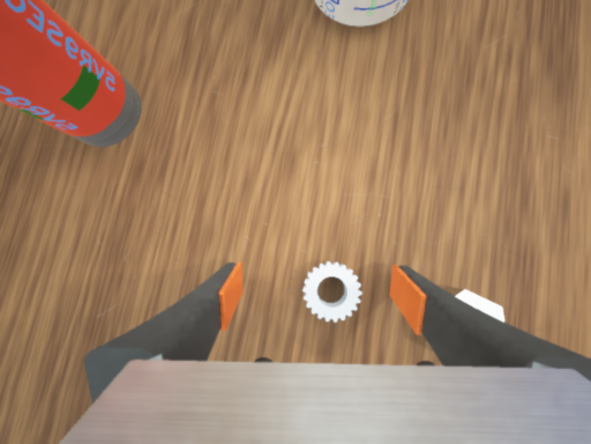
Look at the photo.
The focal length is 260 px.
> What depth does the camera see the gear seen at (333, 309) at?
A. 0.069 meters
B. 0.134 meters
B.
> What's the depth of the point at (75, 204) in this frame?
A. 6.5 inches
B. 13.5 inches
A.
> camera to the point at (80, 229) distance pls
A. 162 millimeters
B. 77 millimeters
A.
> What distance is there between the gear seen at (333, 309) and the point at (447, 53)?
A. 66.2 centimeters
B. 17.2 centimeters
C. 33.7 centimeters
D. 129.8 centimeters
B.
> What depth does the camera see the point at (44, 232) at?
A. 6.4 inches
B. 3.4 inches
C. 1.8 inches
A.
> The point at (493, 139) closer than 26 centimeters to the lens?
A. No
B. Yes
B.
